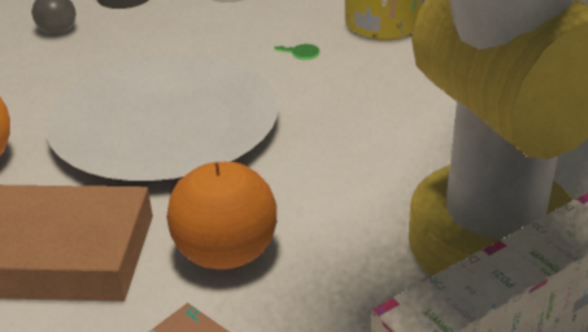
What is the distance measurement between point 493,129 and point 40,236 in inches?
12.03

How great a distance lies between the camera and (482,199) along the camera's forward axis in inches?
20.10

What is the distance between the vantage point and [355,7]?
2.640ft

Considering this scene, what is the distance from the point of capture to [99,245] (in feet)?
1.783

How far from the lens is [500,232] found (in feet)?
1.710

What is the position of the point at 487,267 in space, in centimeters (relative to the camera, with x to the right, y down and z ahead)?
(10.3, 5.4, 42.5)

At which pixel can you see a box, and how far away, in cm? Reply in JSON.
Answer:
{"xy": [497, 320], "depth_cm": 40.9}

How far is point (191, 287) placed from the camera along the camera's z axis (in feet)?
1.804

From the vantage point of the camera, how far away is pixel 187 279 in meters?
0.556

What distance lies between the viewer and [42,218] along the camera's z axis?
56.8cm

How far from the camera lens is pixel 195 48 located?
0.815 m

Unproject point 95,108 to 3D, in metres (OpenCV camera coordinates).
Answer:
(-0.172, -0.050, 0.717)
